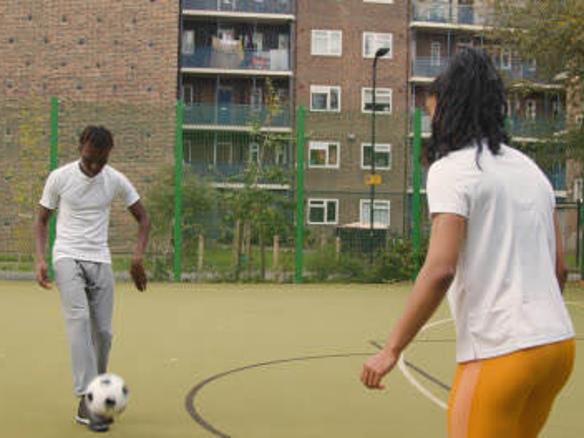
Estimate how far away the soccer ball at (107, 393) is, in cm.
395.9
